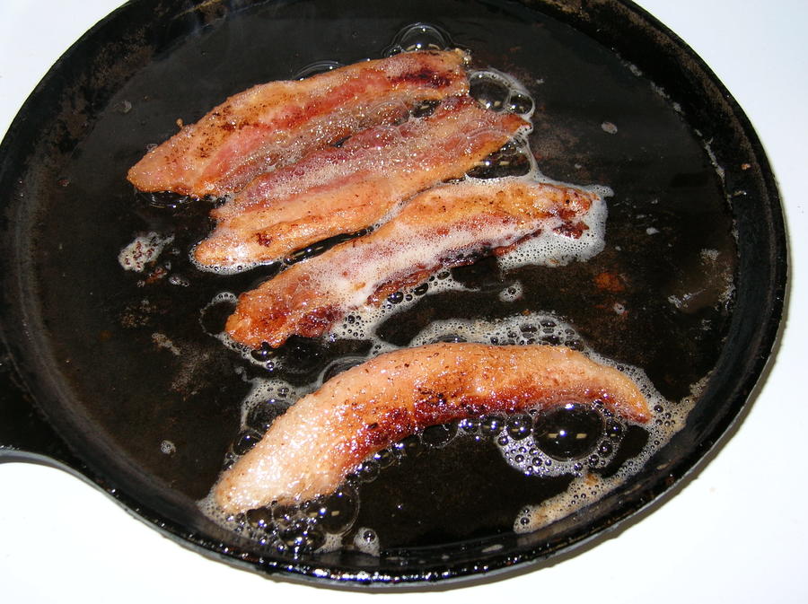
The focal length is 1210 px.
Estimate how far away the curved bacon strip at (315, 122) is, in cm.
45.6
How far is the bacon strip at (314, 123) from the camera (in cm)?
45.6
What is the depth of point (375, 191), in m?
0.435
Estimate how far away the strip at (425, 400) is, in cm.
38.8
